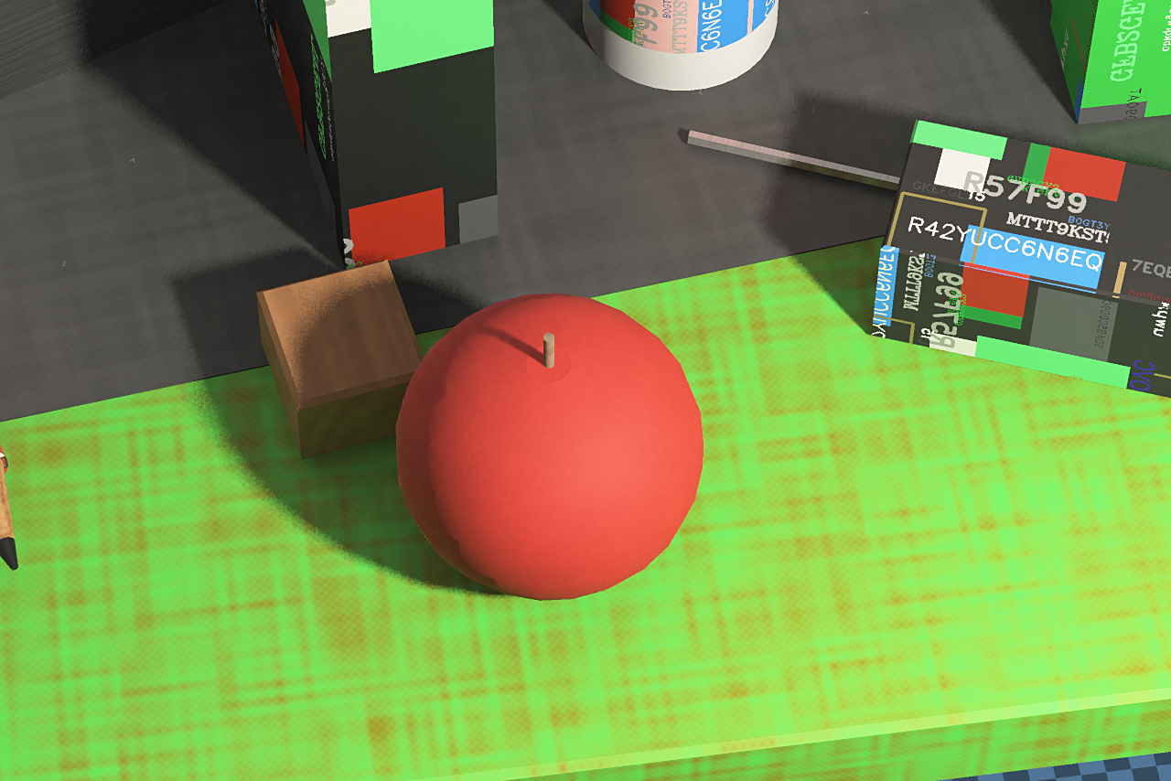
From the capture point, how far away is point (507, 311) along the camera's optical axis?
2.978 ft

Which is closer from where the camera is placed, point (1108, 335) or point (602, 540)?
point (602, 540)

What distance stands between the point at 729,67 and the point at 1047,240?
4.49 inches

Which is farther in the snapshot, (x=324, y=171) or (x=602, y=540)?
(x=324, y=171)

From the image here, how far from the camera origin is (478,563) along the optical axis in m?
0.902

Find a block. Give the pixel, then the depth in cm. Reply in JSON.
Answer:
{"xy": [339, 356], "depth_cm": 94.6}

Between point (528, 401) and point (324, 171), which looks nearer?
point (528, 401)

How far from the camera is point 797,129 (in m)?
1.018

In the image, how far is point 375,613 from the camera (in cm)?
93.2

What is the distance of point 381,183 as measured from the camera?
966mm

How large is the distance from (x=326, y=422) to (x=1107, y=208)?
19.7cm

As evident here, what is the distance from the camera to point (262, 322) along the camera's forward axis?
3.160ft

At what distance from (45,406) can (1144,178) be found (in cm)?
27.5

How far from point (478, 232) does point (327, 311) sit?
57mm

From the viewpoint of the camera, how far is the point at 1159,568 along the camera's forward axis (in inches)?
37.03

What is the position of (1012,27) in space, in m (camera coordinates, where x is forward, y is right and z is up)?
(1.038, 0.113, 0.096)

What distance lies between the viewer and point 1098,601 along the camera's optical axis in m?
0.935

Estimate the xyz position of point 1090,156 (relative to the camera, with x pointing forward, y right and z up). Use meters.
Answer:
(0.965, 0.124, 0.057)
